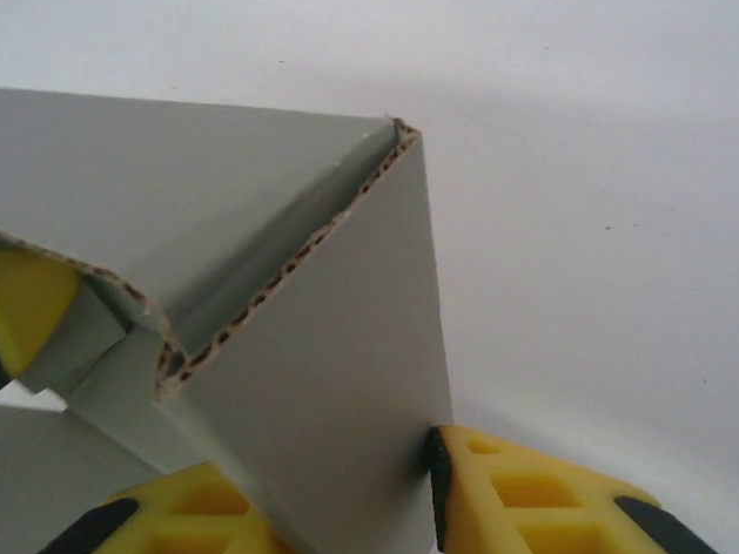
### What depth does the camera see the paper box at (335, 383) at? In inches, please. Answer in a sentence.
The depth of the paper box at (335, 383) is 2.5 inches.

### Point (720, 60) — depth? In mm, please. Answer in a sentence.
Point (720, 60) sits 213 millimeters from the camera.

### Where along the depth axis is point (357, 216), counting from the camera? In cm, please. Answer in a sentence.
Point (357, 216) is at a depth of 6.1 centimeters.

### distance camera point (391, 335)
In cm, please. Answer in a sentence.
From the lens, point (391, 335) is about 7.4 centimeters away.

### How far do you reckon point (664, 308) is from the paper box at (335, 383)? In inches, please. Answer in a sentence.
Point (664, 308) and the paper box at (335, 383) sit about 6.9 inches from each other.

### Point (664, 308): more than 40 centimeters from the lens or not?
no

